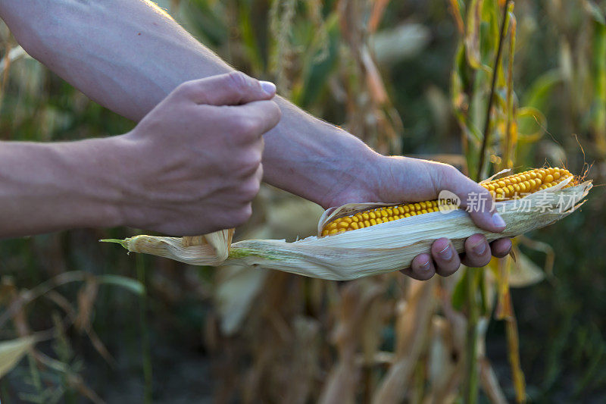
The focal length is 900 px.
I'd like the distance from the camera to the corn husk located at (367, 240). I need it in mm. Digits only.
=> 609
how long the corn husk located at (367, 240) is? I need it in mm. Digits only.
=> 324
Give the true size of the corn cob along its longest axis. I need it in mm. Digits only.
=> 178
Along the viewing direction, how far away is the corn cob? I need it in mm. Digits only.
=> 637
